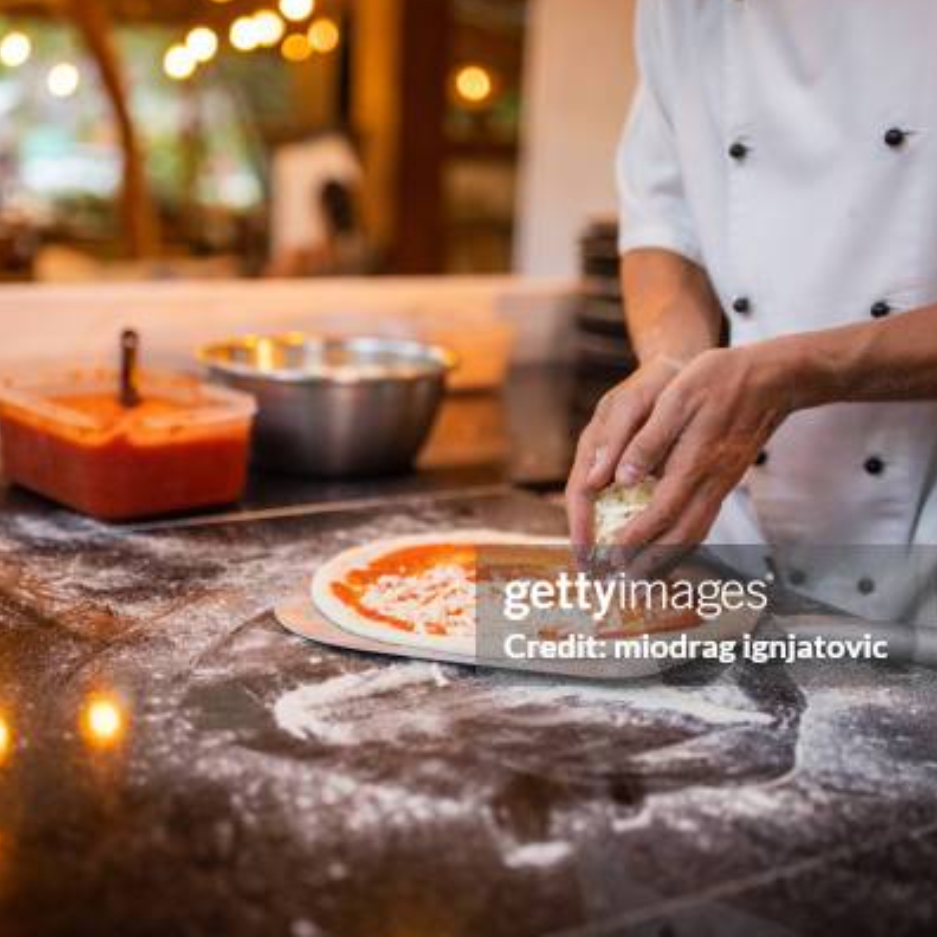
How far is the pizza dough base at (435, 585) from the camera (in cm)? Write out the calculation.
Edges: (308, 596), (561, 542)
Physical size ≈ 27.1 cm
Apparent size = √((561 − 308)² + (596 − 542)²) = 259 px
Focal length ≈ 1360 px
Depth = focal length × physical size ÷ apparent size = 1360 × 27.1 ÷ 259 = 142.3 cm
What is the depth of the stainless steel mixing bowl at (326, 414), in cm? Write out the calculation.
Edges: (201, 361), (451, 369)
Physical size ≈ 38.1 cm
Apparent size = √((451 − 201)² + (369 − 361)²) = 250 px
Depth = focal length × physical size ÷ apparent size = 1360 × 38.1 ÷ 250 = 207.3 cm
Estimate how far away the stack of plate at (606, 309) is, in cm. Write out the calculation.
Edges: (591, 221), (610, 380)
Physical size ≈ 36.5 cm
Apparent size = √((610 − 591)² + (380 − 221)²) = 160 px
Depth = focal length × physical size ÷ apparent size = 1360 × 36.5 ÷ 160 = 310.2 cm
